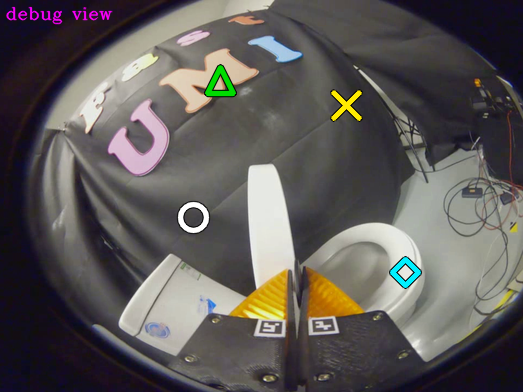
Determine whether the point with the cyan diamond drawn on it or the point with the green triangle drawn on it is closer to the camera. point with the cyan diamond drawn on it
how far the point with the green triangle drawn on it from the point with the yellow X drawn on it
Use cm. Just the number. 57.0
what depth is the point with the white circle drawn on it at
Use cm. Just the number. 69.1
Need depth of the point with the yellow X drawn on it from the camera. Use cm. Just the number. 63.8
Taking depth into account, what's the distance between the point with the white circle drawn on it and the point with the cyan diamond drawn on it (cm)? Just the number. 71.6
